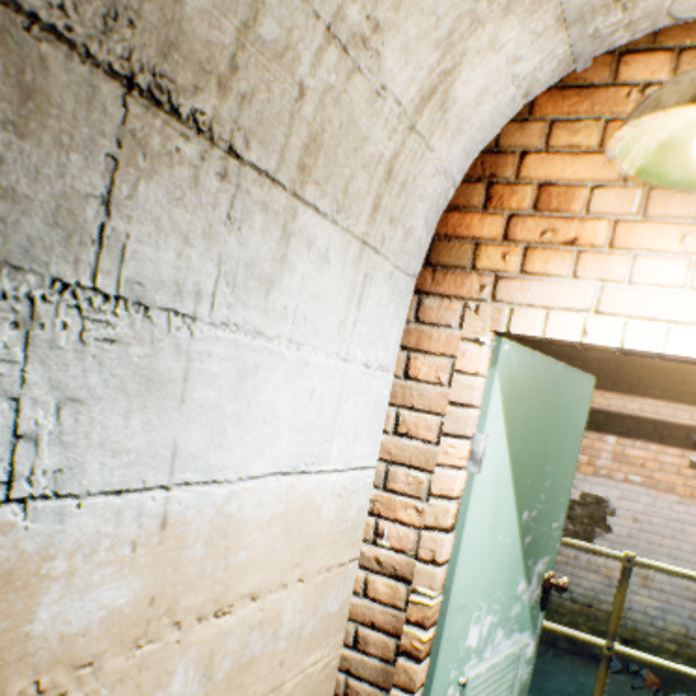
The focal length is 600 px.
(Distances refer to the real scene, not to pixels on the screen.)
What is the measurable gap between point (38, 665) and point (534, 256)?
1672mm

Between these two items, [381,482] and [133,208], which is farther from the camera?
[381,482]

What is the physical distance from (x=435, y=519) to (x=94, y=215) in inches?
53.8

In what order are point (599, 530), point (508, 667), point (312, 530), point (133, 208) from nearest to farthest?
point (133, 208), point (312, 530), point (508, 667), point (599, 530)

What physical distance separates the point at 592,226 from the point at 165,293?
1.31 meters

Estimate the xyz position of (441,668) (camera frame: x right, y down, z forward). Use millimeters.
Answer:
(330, 1136, 1947)

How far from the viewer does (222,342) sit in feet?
4.30

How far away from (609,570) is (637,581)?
0.94ft

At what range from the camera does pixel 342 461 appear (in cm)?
184

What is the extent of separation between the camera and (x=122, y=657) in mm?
1148

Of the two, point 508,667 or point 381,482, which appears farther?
point 508,667

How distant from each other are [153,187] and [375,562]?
144cm

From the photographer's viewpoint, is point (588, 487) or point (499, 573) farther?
point (588, 487)

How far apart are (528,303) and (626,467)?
4814 mm

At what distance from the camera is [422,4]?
1476 millimetres

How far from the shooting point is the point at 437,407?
1990mm

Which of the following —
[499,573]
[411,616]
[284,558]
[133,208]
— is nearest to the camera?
[133,208]

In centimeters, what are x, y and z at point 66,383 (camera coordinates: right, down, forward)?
(-45, 7, 100)

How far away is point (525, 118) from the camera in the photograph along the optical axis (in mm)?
1997

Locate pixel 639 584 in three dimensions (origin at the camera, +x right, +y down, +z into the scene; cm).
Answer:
(300, 244, 568)

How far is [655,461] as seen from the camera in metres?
5.76

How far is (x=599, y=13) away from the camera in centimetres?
175

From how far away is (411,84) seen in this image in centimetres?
163
